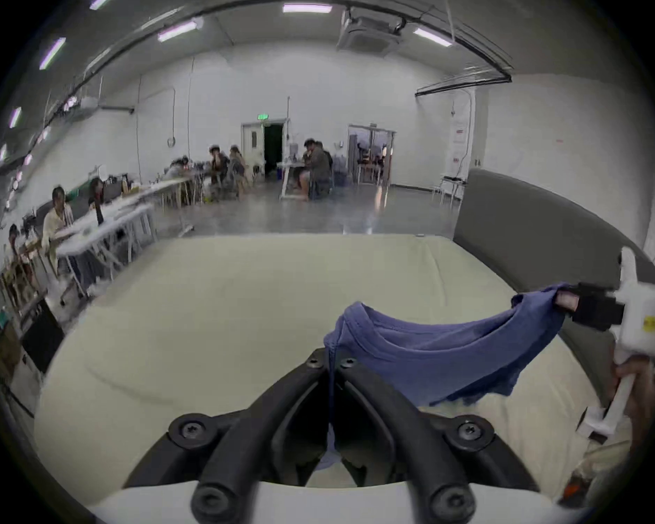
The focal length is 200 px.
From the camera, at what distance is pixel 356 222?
2.96 meters

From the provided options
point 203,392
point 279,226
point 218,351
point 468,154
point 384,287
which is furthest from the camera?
point 468,154

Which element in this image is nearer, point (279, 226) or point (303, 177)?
point (279, 226)

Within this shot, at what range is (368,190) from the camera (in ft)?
18.88

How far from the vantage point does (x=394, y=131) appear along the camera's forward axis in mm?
5754

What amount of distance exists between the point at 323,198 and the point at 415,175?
462.4 cm

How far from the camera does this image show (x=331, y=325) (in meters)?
0.53

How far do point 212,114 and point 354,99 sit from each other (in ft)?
15.52

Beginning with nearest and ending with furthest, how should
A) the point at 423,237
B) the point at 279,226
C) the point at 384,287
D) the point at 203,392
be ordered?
the point at 203,392 < the point at 384,287 < the point at 423,237 < the point at 279,226

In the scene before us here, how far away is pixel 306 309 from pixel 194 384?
37.6 centimetres

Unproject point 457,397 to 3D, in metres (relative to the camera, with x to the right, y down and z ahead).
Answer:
(0.290, 0.306, 0.313)

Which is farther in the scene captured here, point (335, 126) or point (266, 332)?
point (335, 126)

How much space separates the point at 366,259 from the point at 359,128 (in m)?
6.65

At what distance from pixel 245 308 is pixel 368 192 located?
5.52m

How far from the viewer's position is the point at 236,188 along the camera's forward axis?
404.5cm

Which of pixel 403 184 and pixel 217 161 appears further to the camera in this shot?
pixel 403 184

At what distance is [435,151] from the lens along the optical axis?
6182mm

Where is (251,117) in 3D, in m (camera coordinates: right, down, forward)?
(-2.429, -4.628, 4.960)

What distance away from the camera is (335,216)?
3.16m

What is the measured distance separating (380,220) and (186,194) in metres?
4.31

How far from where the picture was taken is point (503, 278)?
0.77 meters

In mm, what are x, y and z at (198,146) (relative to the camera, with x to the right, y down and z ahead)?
(-4339, -3875, 5018)

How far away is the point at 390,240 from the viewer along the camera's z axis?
1090mm
